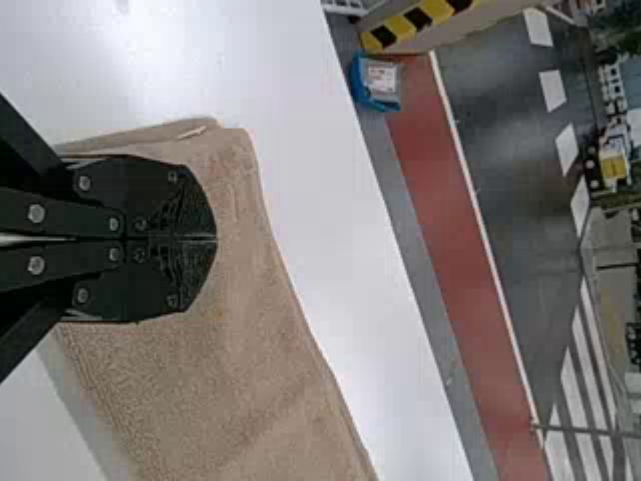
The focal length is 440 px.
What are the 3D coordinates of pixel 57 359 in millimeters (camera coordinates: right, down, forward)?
(-144, 66, 251)

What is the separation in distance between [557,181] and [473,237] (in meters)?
3.41

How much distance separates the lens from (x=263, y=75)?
0.40 metres

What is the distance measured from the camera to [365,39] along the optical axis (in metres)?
2.08

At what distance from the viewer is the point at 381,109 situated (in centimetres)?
206.0

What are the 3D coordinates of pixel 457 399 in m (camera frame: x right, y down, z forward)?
(0.746, 0.864, 2.288)

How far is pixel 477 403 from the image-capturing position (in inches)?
97.41

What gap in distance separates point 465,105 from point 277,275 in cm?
317.3

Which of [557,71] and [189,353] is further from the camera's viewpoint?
[557,71]

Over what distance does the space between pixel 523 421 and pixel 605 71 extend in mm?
12993

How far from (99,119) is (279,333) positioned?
197 millimetres

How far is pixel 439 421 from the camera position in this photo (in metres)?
0.53

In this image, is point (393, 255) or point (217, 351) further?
point (393, 255)

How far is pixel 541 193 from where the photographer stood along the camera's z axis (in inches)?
181.03

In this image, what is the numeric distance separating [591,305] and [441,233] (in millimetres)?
4696

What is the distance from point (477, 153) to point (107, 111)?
3.23 meters

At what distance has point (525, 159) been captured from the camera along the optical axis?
4.32m

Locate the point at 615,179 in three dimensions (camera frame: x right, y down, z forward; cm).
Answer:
(526.0, -109.0, 721.6)

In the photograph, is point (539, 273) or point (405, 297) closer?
point (405, 297)

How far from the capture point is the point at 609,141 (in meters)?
7.54

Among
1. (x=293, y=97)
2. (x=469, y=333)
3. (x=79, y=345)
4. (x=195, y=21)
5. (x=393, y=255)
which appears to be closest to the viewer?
(x=79, y=345)

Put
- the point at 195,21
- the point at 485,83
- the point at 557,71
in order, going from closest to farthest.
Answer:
1. the point at 195,21
2. the point at 485,83
3. the point at 557,71

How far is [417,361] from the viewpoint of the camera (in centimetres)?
51.7
